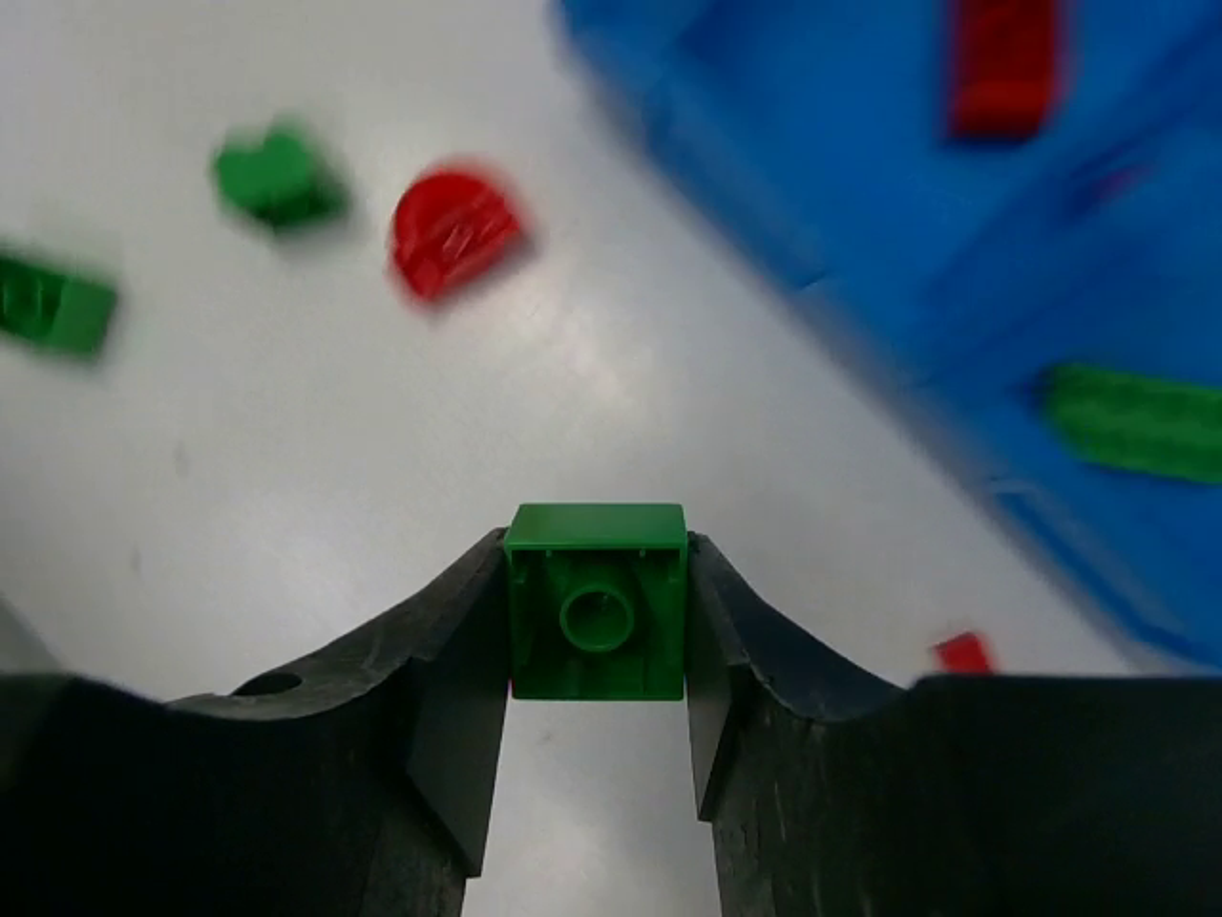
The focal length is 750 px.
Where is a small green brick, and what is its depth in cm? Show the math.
Pixel: (58, 310)
Opposite edges: (38, 346), (60, 271)
Size in the image = sqrt((60 - 38)**2 + (346 - 271)**2) = 78 px
Real size ~ 2.7 cm
Depth = focal length * real size / size in the image = 750 * 2.7 / 78 = 26.0 cm
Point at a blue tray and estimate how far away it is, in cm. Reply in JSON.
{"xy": [982, 262], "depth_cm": 26.1}
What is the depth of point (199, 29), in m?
0.271
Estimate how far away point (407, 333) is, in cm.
26.9
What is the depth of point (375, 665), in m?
0.081
